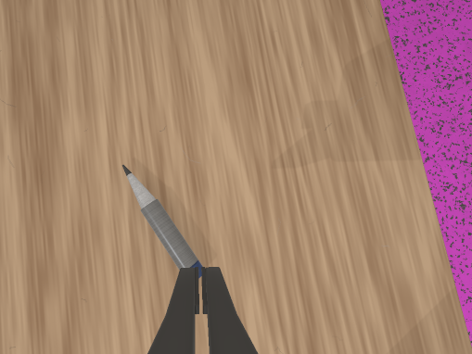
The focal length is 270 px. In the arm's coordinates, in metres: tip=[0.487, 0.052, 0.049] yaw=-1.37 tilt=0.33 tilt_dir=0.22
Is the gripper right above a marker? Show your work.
Marker: pixel (163, 226)
Spot straight below the gripper: (199, 245)
Error right in the picture ≈ -0.025 m
Error up in the picture ≈ 0.014 m
Picture right, in the arm's axes = (cos(yaw), sin(yaw)) = (cos(-1.37), sin(-1.37)) = (0.199, -0.980)
Picture up, in the arm's axes = (-sin(yaw), cos(yaw)) = (0.980, 0.199)
Move = error right * picture right + error up * picture up = -0.025 * (0.199, -0.980) + 0.014 * (0.980, 0.199) = (0.009, 0.027) m
Goal = tip + move = (0.487, 0.052) + (0.009, 0.027) = (0.496, 0.079) m
Length of the move = sqrt(0.009^2 + 0.027^2) = 0.028 m
Lined up (within 0.02 m)? 0.028 >= 0.02, so no
